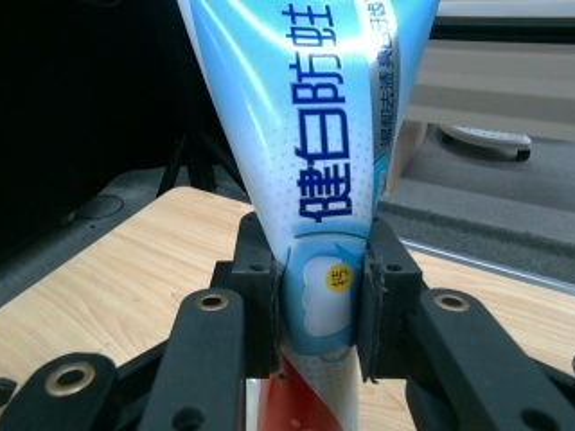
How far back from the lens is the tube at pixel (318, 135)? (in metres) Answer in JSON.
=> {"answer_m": 0.08}
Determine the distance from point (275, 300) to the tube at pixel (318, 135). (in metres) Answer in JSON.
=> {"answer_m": 0.03}
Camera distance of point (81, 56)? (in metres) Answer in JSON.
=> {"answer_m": 1.30}
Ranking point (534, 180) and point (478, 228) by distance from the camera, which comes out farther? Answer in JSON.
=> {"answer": "point (534, 180)"}
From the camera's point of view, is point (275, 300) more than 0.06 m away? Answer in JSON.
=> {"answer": true}
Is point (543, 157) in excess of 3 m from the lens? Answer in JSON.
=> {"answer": false}
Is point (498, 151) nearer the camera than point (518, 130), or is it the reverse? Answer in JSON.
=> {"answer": "point (518, 130)"}
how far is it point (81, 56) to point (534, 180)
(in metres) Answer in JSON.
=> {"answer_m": 1.82}
